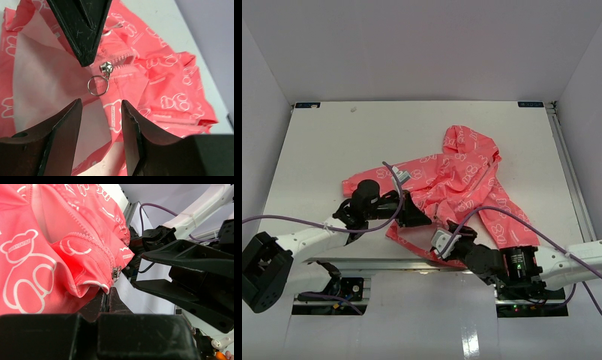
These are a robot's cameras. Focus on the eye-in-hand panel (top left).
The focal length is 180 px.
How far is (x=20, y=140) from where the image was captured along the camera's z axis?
60 millimetres

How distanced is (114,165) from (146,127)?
0.899ft

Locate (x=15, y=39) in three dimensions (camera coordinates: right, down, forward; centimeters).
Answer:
(-16.3, -7.8, 26.9)

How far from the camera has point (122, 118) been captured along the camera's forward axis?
134mm

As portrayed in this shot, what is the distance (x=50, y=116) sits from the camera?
0.277 meters

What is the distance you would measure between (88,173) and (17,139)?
0.273 m

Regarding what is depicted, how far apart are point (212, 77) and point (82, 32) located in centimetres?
71.9

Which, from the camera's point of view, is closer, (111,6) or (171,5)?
(111,6)

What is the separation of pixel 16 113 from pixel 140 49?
27.0cm

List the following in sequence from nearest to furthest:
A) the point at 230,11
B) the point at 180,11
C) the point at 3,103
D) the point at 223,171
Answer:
the point at 223,171 → the point at 3,103 → the point at 230,11 → the point at 180,11

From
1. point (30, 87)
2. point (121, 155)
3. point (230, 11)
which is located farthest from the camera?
point (230, 11)

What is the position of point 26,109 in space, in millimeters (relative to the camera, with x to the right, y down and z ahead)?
(-137, 32, 257)

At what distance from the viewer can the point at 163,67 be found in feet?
1.266

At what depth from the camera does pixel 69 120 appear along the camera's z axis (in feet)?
0.336

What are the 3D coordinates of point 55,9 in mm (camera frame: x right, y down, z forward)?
(-48, -61, 132)

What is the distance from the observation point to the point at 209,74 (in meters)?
0.721

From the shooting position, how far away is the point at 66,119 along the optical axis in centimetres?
9.6

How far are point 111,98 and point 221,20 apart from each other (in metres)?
0.640

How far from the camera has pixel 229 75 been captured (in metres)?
0.688

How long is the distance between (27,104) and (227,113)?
0.769 m

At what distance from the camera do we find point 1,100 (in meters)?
0.228

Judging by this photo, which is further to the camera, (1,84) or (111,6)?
(111,6)

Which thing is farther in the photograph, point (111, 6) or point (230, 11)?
point (230, 11)
